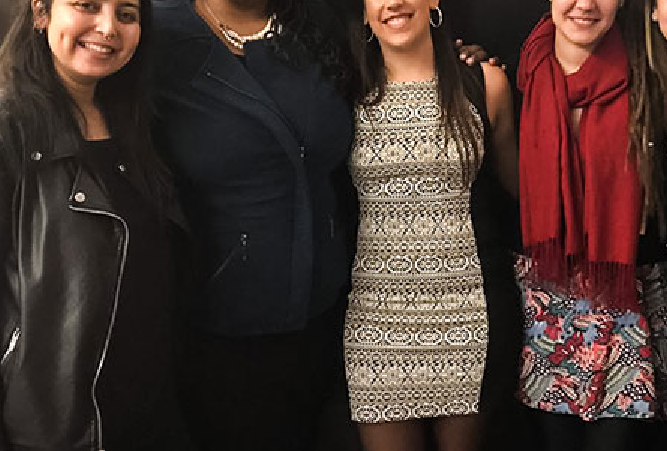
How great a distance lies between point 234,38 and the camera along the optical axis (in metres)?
2.48

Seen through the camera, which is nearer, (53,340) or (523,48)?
(53,340)

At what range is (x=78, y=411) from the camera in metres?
2.20

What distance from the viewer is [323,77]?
248 centimetres

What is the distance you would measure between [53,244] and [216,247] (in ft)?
1.42

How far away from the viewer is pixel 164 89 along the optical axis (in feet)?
8.00

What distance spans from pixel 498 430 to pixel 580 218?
2.08 feet

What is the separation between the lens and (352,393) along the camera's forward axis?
2518 millimetres

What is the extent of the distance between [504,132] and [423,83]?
28cm

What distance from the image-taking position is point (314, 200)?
8.12 ft

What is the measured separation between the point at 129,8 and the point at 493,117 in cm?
92

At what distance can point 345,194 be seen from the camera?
2.57m

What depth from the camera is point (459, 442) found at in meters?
2.50

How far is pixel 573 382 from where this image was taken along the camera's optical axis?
2394mm

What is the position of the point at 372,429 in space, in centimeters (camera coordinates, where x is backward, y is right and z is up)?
(-251, 10, -50)

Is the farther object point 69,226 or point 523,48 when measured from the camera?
point 523,48

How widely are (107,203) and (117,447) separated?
0.52 metres

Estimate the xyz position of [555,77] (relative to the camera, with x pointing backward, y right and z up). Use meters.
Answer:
(-2.45, 0.54, 0.36)

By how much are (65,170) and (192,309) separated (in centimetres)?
50

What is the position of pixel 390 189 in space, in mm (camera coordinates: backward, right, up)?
(-2417, 135, 85)
